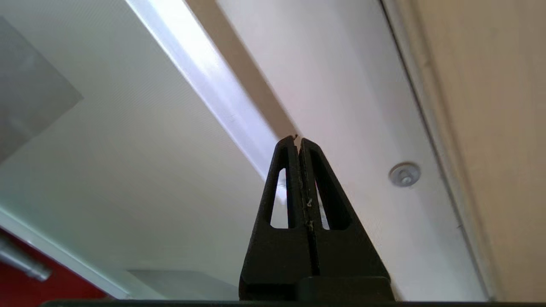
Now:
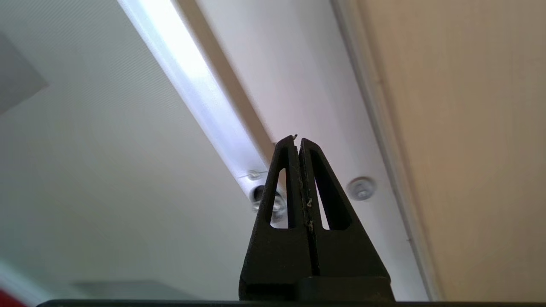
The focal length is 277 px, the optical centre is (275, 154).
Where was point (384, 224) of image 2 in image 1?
[431, 211]
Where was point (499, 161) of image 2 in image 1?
out of view
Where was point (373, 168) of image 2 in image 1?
[419, 153]
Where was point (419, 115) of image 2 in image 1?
[475, 98]
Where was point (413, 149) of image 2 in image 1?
[467, 136]
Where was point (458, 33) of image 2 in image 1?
out of view
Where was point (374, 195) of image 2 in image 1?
[419, 182]
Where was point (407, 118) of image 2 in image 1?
[460, 102]
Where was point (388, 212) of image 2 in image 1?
[435, 198]
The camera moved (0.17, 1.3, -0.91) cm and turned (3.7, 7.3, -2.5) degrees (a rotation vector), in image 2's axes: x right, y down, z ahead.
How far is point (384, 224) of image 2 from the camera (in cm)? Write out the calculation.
Match in image 1: (431, 211)
Lens distortion: small
With the camera's turn undone = (431, 211) rotated by (-3.7, -7.3, 2.5) degrees = (387, 232)
Parallax in y = 232 - 224 = 8 px, too small to triangulate
Depth by eye ≈ 57.3 cm
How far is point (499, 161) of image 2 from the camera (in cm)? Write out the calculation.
Match in image 1: out of view, so can't triangulate
Depth by eye ≈ 29.4 cm
